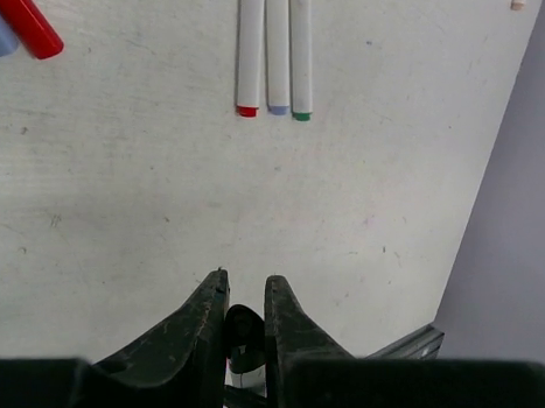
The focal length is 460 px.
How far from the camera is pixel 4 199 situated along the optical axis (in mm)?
197

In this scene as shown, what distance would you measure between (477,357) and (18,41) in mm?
808

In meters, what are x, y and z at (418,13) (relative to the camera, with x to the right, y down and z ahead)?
(0.127, -0.166, 0.411)

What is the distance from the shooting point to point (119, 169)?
23.6 cm

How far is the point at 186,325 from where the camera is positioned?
9.6cm

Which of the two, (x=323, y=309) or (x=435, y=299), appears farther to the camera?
(x=435, y=299)

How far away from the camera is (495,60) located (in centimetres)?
58.9

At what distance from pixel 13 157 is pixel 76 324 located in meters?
0.10

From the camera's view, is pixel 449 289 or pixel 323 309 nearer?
pixel 323 309

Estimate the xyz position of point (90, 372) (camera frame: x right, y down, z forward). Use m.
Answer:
(-0.016, 0.015, 0.040)

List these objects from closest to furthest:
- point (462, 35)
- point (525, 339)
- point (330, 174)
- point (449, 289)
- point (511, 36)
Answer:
point (330, 174), point (462, 35), point (511, 36), point (525, 339), point (449, 289)

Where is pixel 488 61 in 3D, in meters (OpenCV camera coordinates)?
(0.264, -0.174, 0.573)

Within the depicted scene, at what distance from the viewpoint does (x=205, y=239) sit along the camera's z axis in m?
0.30

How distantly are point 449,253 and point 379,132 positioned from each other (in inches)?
14.27

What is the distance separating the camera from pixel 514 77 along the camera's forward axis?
0.66m

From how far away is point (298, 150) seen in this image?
1.124 ft

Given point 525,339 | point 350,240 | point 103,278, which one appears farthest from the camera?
point 525,339

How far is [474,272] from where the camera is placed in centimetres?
76.4

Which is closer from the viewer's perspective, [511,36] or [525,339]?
[511,36]

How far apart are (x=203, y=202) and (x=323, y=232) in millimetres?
151

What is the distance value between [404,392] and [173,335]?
0.07 metres

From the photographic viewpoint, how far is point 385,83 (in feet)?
1.33

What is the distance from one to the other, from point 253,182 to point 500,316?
1.996ft
